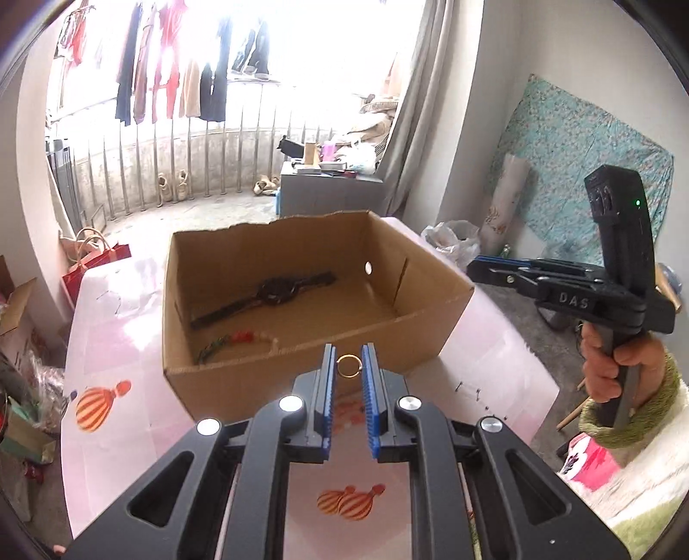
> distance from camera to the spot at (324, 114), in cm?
219.3 cm
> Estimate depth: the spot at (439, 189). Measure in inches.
60.6 in
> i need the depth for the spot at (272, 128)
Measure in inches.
80.8 in
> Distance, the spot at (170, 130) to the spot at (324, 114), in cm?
146.1 cm
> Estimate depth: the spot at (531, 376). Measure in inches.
12.5 in
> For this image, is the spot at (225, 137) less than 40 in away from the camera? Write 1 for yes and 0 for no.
0
